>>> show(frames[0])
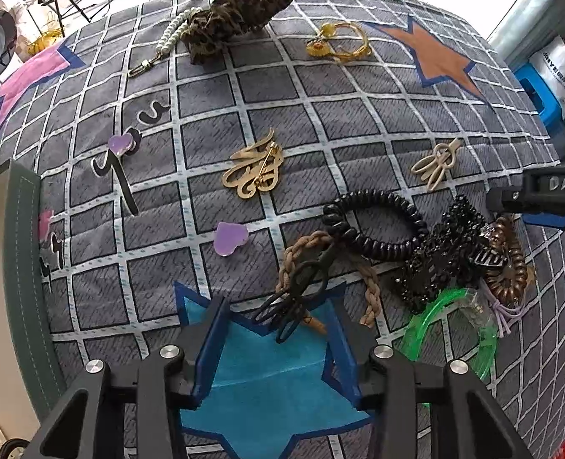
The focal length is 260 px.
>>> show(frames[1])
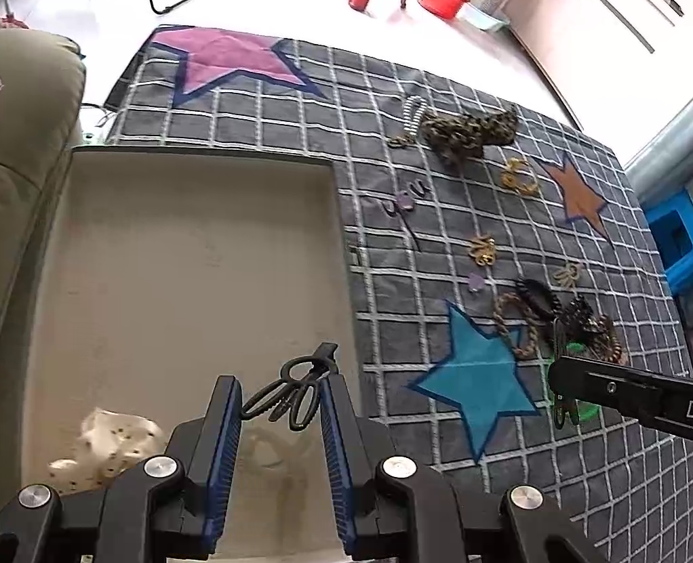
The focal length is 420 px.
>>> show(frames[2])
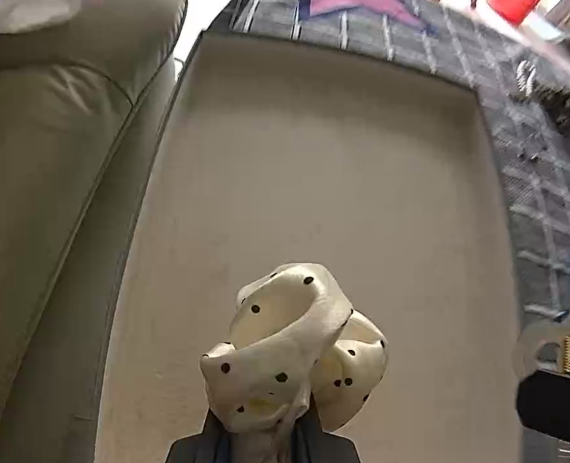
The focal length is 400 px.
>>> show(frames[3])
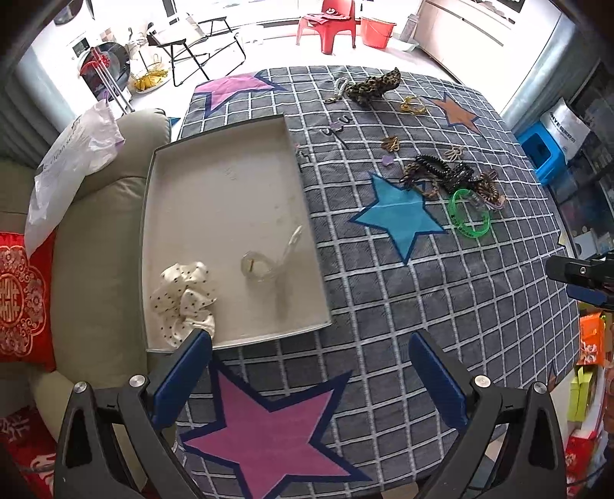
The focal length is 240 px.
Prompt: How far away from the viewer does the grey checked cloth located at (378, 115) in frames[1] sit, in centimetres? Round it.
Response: 43 centimeters

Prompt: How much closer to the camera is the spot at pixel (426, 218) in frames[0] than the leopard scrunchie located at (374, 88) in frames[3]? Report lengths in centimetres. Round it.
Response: 16 centimeters

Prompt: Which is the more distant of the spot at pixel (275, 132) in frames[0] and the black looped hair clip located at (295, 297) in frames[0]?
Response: the spot at pixel (275, 132) in frames[0]

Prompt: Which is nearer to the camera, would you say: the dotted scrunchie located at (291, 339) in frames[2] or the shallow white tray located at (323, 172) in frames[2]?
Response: the dotted scrunchie

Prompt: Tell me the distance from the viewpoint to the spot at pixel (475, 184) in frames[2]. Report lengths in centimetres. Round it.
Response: 26 centimeters

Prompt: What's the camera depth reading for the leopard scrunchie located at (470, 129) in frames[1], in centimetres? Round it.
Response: 40 centimeters

